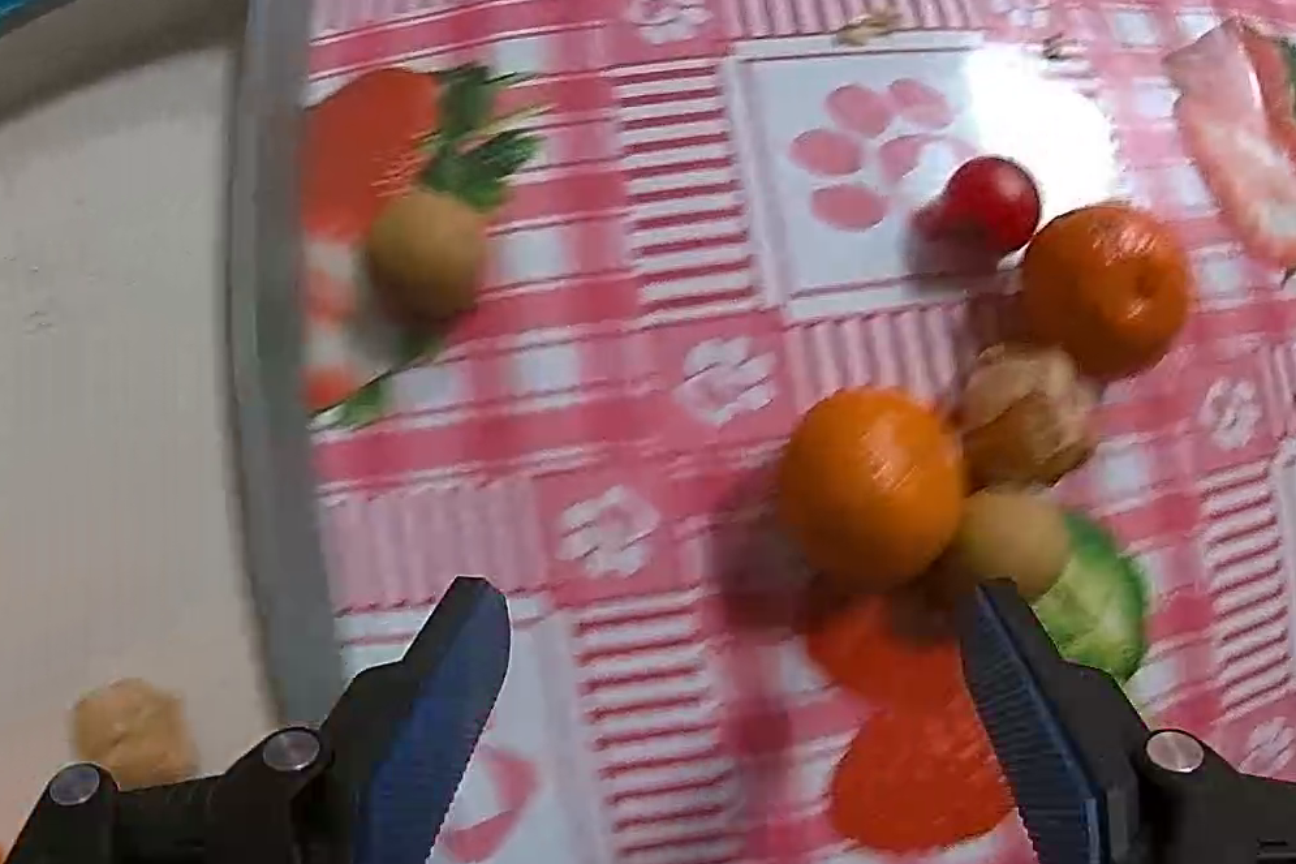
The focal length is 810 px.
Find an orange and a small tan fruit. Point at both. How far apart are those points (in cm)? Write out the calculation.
Orange: at (873, 475), depth: about 14.2 cm
Small tan fruit: at (425, 245), depth: about 15.2 cm
Difference in the image plane: about 9.8 cm
Depth difference = 15.2 - 14.2 = 1.0 cm
Straight-line distance = sqrt(difference in the image plane^2 + depth difference^2) = sqrt(9.8^2 + 1.0^2) = 9.9 cm
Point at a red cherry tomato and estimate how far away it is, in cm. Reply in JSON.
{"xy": [989, 203], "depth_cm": 16.7}
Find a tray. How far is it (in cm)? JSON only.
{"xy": [42, 421], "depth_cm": 15.1}
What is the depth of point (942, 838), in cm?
15.9
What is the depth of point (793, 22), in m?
0.192
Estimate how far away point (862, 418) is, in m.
0.146
